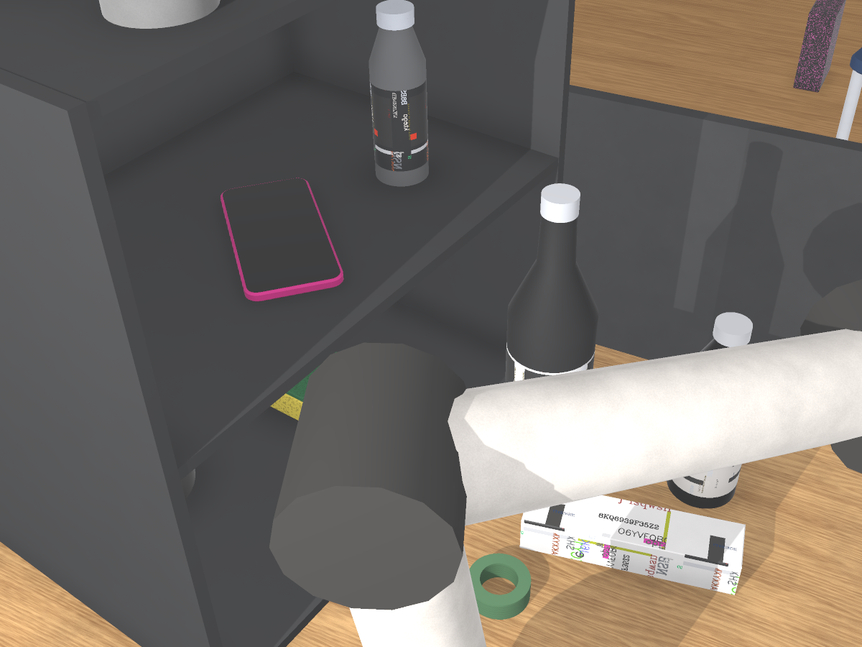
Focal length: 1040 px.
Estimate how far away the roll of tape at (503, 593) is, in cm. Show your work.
True size ≈ 5.5 cm
Opposite edges: (495, 553), (509, 617)
Apparent size = √((509 - 495)² + (617 - 553)²) = 66 px
Distance = focal length × true size / apparent size = 1040 × 5.5 / 66 = 86.7 cm
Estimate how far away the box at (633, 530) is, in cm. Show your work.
True size ≈ 5.8 cm
Opposite edges: (625, 570), (640, 503)
Apparent size = √((640 - 625)² + (570 - 503)²) = 69 px
Distance = focal length × true size / apparent size = 1040 × 5.8 / 69 = 87.4 cm
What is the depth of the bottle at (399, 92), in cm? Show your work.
True size ≈ 4.5 cm
Opposite edges: (370, 94), (426, 92)
Apparent size = √((426 - 370)² + (94 - 92)²) = 56 px
Distance = focal length × true size / apparent size = 1040 × 4.5 / 56 = 83.6 cm
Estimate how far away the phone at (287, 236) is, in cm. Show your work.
True size ≈ 7.5 cm
Opposite edges: (233, 250), (325, 227)
Apparent size = √((325 - 233)² + (250 - 227)²) = 95 px
Distance = focal length × true size / apparent size = 1040 × 7.5 / 95 = 82.1 cm
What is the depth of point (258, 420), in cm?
102.9
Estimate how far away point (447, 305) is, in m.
1.124
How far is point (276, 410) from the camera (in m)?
1.040
